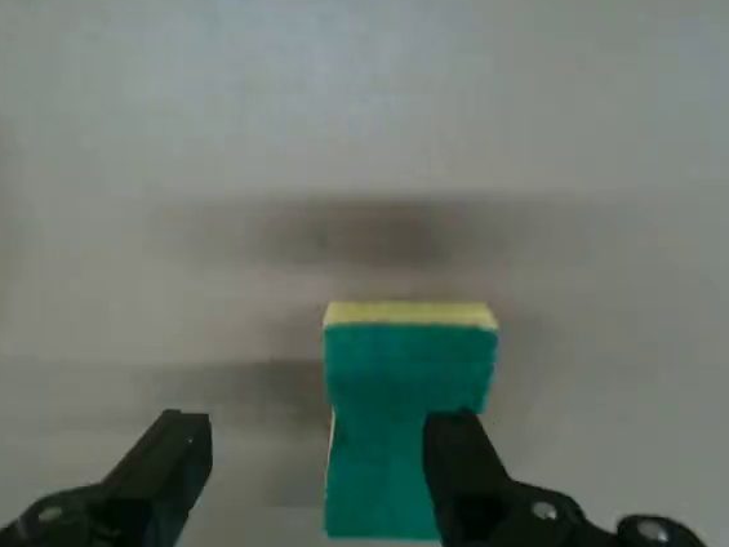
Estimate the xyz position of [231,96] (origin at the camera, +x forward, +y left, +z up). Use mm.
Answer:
(199, 54, 72)

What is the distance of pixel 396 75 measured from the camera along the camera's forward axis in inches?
7.83

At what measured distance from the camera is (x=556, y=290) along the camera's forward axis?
0.22 m

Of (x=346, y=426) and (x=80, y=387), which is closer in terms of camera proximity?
(x=346, y=426)

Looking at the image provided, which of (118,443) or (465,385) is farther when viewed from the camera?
(118,443)

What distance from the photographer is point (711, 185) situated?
213 mm

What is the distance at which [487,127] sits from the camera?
20.5 centimetres

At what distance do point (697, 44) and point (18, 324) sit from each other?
0.31 meters

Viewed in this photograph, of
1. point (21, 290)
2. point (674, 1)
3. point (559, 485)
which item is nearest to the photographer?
point (674, 1)

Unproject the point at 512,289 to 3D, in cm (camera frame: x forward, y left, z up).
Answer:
(22.2, -6.5, -0.7)

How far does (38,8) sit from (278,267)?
139mm

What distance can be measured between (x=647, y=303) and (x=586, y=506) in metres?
0.11

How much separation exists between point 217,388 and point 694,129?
23.5cm

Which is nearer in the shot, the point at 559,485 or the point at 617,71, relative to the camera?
the point at 617,71

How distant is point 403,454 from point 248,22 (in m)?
0.19

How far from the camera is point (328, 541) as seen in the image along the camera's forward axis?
0.25 m

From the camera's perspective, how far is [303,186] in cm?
20.9

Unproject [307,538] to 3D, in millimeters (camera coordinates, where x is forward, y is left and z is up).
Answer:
(252, 29, -134)

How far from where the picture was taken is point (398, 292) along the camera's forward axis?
0.22 meters

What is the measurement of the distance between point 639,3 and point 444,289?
13.7cm

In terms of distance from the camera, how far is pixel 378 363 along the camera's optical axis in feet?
0.65

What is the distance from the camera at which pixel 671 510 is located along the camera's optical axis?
25.3cm

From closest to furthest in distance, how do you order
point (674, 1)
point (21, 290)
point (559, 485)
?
point (674, 1) → point (21, 290) → point (559, 485)
